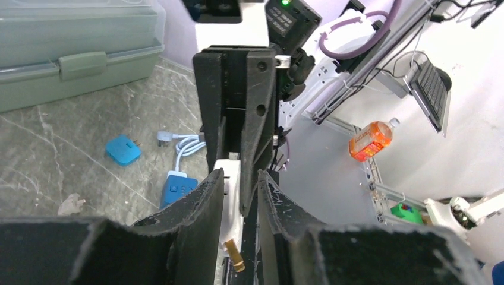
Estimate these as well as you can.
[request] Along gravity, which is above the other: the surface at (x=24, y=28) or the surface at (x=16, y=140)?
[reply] It's the surface at (x=24, y=28).
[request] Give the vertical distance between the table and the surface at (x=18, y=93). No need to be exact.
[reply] It's 6cm up.
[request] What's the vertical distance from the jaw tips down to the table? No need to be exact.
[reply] The tips are 43cm up.
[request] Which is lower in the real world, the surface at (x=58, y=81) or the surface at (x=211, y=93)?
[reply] It's the surface at (x=58, y=81).
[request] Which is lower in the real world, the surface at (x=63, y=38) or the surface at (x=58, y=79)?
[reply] It's the surface at (x=58, y=79).
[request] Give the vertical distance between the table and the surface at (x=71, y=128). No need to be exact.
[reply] Its height is 0cm.
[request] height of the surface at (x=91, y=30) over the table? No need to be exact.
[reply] Its height is 18cm.
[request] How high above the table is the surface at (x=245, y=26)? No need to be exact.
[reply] Its height is 45cm.
